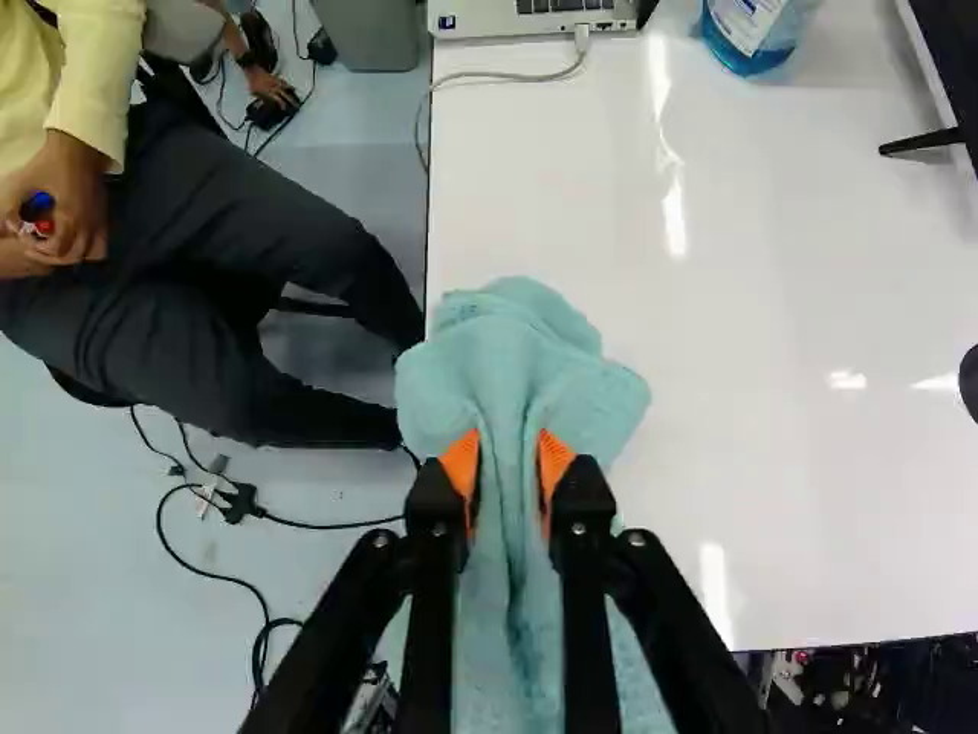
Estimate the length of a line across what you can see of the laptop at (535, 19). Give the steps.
Actual span ≈ 22.7 cm
Opposite edges: (428, 19), (647, 19)
Apparent span = 647 - 428 = 219 px
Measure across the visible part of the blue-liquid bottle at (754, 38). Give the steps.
Actual span ≈ 8.6 cm
Opposite edges: (705, 38), (799, 38)
Apparent span = 799 - 705 = 94 px
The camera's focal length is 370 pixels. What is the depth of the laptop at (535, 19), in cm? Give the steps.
Depth = focal length · actual span / apparent span = 370 · 22.7 / 219 = 38.4 cm
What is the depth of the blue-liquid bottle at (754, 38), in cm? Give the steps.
Depth = focal length · actual span / apparent span = 370 · 8.6 / 94 = 33.9 cm
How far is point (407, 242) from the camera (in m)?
1.21
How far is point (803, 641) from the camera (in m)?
0.26
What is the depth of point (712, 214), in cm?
33.3
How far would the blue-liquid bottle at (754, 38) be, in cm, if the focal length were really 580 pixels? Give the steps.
Depth = focal length · actual span / apparent span = 580 · 8.6 / 94 = 53.1 cm
